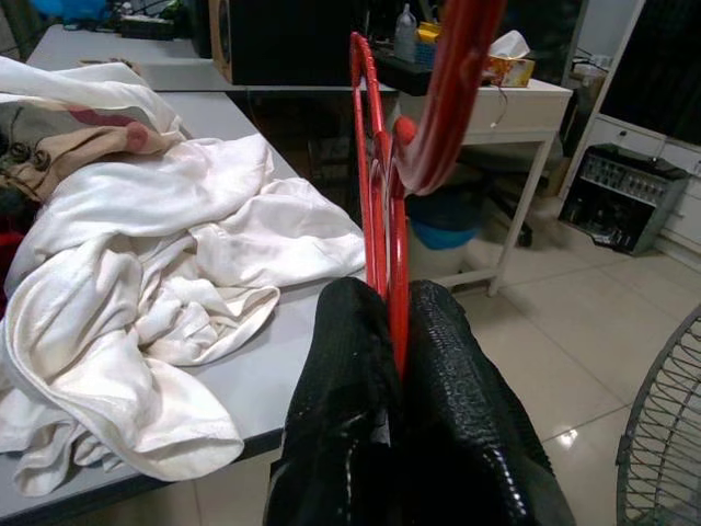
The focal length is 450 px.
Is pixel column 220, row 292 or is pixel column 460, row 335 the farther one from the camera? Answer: Pixel column 220, row 292.
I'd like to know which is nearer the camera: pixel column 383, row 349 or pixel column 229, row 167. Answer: Pixel column 383, row 349, by the look of it.
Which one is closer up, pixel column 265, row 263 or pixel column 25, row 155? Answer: Should be pixel column 25, row 155.
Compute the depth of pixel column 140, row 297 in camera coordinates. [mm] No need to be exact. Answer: Roughly 262 mm from the viewpoint.
